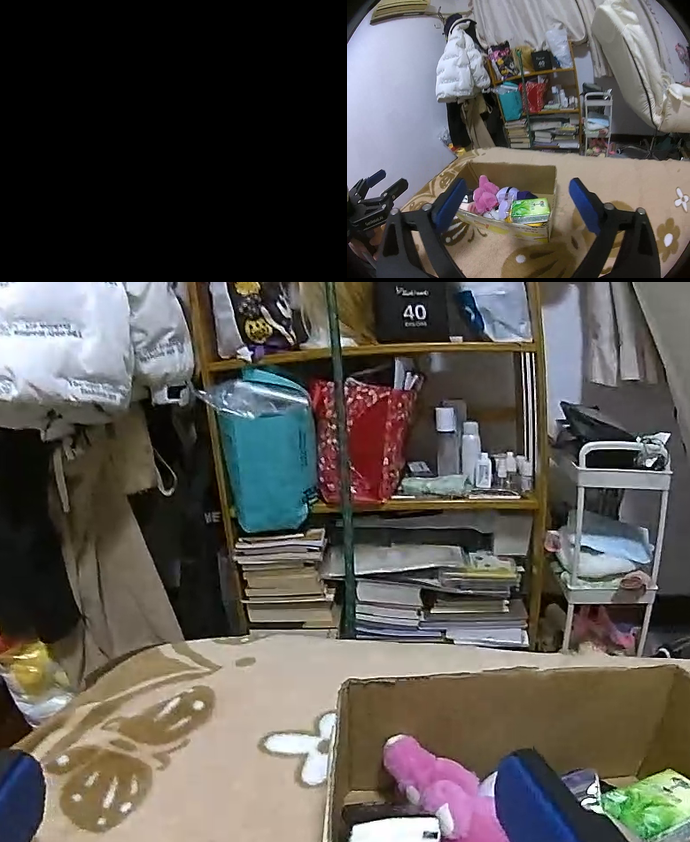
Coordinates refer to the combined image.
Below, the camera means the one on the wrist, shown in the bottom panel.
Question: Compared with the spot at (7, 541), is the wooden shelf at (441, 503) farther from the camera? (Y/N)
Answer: Y.

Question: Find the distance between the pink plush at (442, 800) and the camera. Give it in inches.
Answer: 10.9 in, roughly.

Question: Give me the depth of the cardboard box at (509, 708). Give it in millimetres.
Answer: The camera is 344 mm from the cardboard box at (509, 708).

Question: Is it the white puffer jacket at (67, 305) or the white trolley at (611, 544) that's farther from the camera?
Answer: The white trolley is further.

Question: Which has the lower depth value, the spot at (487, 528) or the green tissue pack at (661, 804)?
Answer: The green tissue pack at (661, 804), I think.

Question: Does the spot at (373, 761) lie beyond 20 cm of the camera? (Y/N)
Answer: Y.

